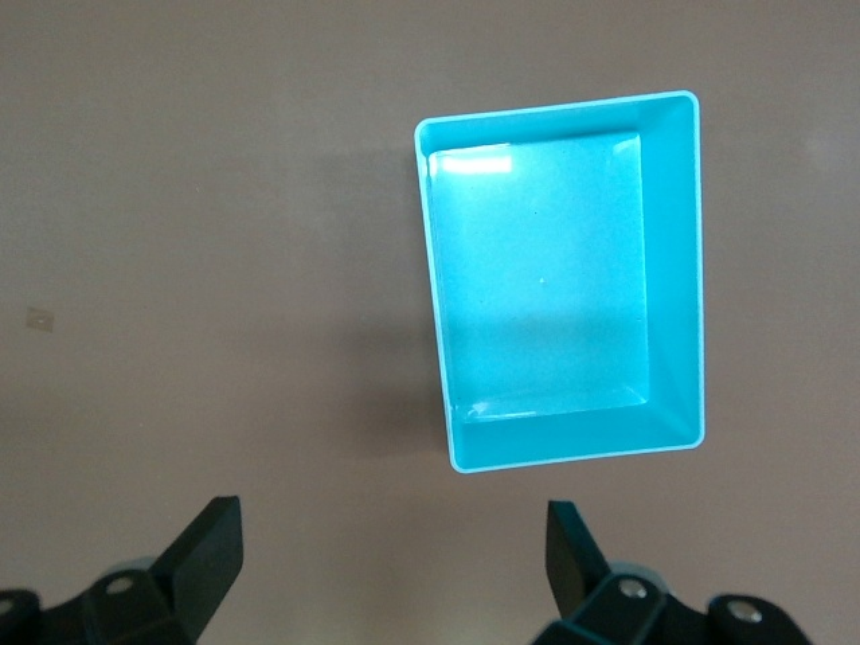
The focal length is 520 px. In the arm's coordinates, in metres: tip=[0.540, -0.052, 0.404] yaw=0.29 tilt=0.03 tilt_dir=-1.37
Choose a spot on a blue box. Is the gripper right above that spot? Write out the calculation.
Blue box: at (562, 208)
Spot straight below the gripper: (420, 326)
Offset right in the picture ≈ 0.150 m
Offset up in the picture ≈ 0.123 m
Picture right, in the arm's axes = (cos(yaw), sin(yaw)) = (cos(0.29), sin(0.29)) = (0.958, 0.286)
Picture up, in the arm's axes = (-sin(yaw), cos(yaw)) = (-0.286, 0.958)
Move = offset right × picture right + offset up × picture up = 0.150 × (0.958, 0.286) + 0.123 × (-0.286, 0.958) = (0.109, 0.161) m
Target = tip + move = (0.540, -0.052) + (0.109, 0.161) = (0.649, 0.109) m
Length of the move = √(0.109² + 0.161²) = 0.194 m
Lined up (within 0.02 m)? 0.194 ≥ 0.02, so no
